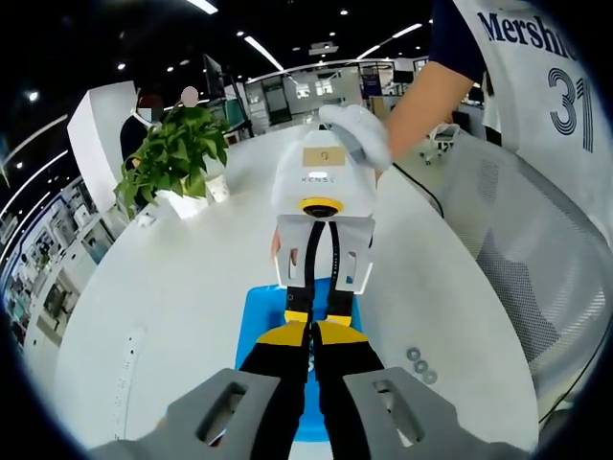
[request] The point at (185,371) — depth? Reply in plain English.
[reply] Around 7.5 in.
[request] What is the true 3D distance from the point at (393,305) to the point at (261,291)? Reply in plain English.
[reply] Around 6.4 in, point to point.
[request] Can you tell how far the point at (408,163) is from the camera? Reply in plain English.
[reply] Close to 89.3 in.
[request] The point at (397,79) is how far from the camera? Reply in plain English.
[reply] It's about 134.8 in away.
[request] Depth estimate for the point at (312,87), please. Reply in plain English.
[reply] 173.4 in or so.
